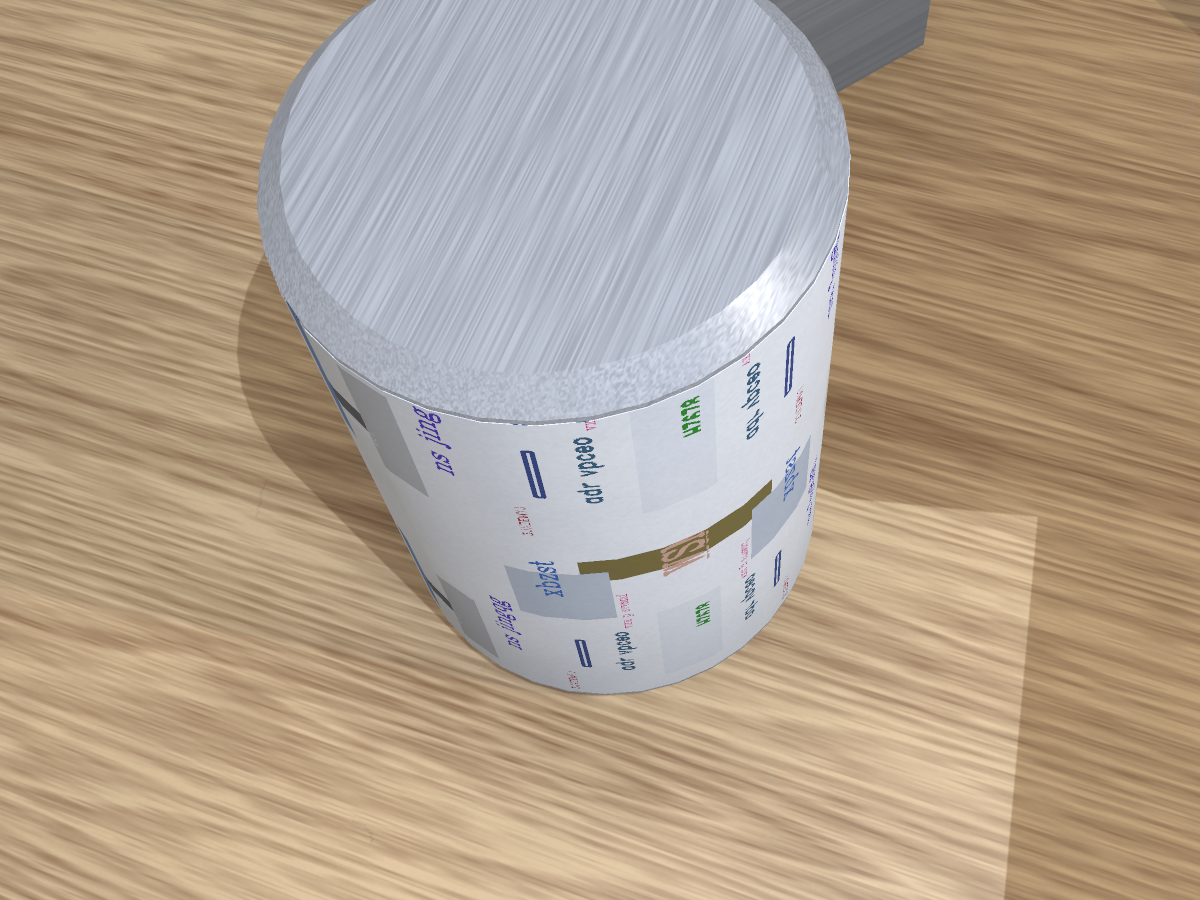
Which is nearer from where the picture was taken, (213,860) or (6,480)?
(213,860)

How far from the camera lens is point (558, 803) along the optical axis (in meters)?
0.26

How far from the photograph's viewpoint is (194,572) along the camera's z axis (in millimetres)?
284

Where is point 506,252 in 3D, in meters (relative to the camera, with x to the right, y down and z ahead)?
(-0.011, -0.023, 0.177)

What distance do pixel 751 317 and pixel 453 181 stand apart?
0.132ft

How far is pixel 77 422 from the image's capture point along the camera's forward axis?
30.1 centimetres

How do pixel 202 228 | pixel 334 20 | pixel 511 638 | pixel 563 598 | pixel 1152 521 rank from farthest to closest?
1. pixel 334 20
2. pixel 202 228
3. pixel 1152 521
4. pixel 511 638
5. pixel 563 598

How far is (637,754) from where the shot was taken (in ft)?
0.86

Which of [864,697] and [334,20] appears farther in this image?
[334,20]

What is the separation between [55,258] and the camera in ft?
1.05

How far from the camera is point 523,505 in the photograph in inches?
7.59

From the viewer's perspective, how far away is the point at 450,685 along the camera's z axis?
269 millimetres

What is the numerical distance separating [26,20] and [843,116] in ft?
0.78

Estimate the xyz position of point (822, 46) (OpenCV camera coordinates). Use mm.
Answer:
(45, -81, 304)

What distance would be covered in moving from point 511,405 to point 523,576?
5.0cm

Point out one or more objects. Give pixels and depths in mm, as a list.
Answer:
- can [574,310]: 173 mm

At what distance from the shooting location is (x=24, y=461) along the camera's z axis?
29.8 cm
